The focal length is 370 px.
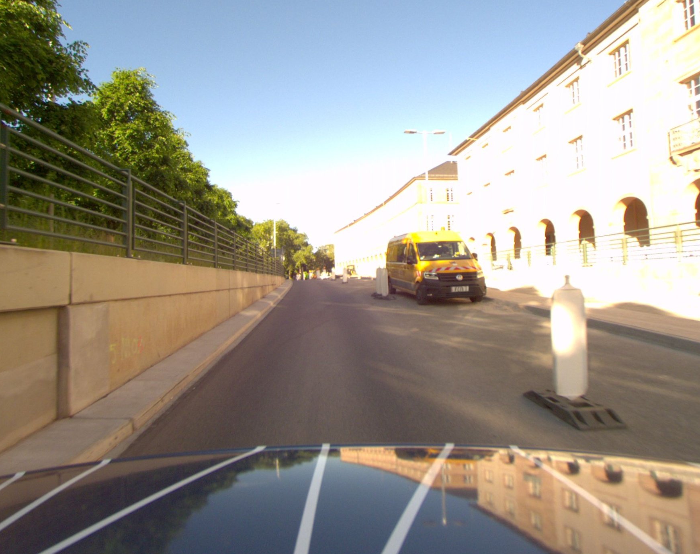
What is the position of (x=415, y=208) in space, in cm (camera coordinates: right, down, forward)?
(913, -976, 5189)

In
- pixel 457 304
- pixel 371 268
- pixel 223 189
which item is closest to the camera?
pixel 457 304

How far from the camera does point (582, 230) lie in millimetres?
27043

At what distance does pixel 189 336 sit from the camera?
6.40 meters

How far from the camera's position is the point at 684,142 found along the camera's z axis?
650 inches

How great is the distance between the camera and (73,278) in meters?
3.38

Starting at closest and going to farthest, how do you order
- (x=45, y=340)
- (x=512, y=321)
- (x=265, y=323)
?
(x=45, y=340), (x=512, y=321), (x=265, y=323)

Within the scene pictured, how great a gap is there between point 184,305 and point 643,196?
71.5 feet

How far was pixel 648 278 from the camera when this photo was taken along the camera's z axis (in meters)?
13.1

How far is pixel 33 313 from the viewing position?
9.51ft

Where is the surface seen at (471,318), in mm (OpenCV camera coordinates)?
(3127, 1047, 9795)

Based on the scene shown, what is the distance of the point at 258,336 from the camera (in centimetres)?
813

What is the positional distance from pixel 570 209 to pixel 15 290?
27097 millimetres

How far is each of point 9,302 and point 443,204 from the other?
52.2 meters

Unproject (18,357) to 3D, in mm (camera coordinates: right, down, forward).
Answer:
(-2733, 664, 2871)

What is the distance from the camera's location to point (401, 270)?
14240 millimetres

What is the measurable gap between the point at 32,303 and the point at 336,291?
56.3ft

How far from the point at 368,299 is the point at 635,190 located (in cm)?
1520

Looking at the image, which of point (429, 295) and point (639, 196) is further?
point (639, 196)

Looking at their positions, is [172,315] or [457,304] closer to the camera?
[172,315]

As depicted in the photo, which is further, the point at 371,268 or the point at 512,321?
the point at 371,268

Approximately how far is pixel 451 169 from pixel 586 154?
33.4 m

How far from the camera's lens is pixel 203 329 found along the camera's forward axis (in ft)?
23.6
